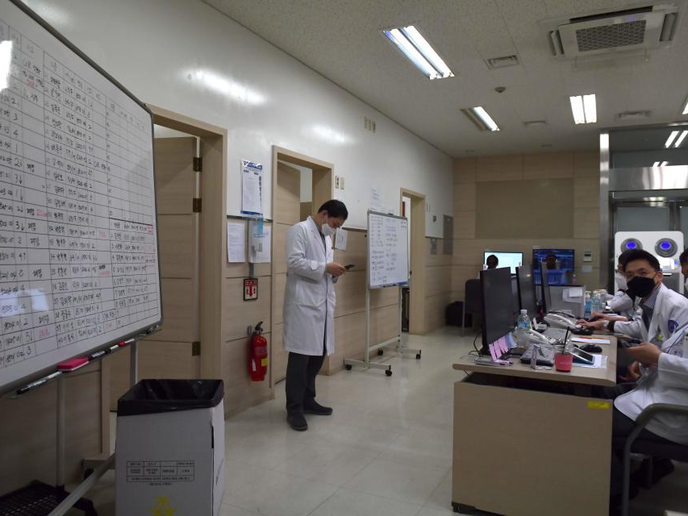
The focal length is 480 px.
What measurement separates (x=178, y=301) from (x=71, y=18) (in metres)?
1.84

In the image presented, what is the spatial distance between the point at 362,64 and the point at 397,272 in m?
2.21

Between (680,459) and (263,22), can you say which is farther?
(263,22)

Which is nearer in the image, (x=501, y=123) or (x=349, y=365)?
(x=349, y=365)

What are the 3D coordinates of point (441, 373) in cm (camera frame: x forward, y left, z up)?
(491, -99, -117)

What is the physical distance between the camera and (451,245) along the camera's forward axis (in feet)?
27.8

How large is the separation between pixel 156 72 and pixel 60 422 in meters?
2.03

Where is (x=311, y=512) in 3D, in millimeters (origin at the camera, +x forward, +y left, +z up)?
(2253, 152, -1191)

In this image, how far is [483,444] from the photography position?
2.20 metres

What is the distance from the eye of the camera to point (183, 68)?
10.1 feet

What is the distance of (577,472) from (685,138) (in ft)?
21.7

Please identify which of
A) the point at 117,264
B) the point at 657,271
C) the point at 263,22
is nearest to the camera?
the point at 117,264

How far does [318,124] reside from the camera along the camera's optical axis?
15.1 ft

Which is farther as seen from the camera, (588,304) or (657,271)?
(588,304)

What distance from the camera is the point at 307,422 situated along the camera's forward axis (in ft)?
11.3

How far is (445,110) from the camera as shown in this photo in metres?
5.84

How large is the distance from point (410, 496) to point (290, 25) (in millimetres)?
3295

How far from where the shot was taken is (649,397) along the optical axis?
206 cm

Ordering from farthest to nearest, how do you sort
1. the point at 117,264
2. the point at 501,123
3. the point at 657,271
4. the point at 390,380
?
the point at 501,123, the point at 390,380, the point at 657,271, the point at 117,264

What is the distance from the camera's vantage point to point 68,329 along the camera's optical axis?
1435 millimetres

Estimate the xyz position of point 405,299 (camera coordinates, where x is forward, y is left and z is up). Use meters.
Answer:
(7.49, -0.95, -0.64)

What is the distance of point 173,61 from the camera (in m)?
2.99

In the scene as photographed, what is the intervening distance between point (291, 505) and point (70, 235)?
1.62m
